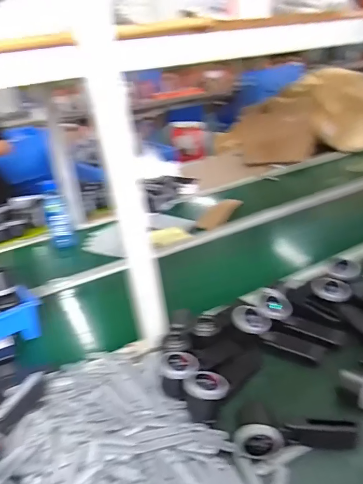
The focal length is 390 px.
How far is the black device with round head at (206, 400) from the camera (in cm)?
59.6
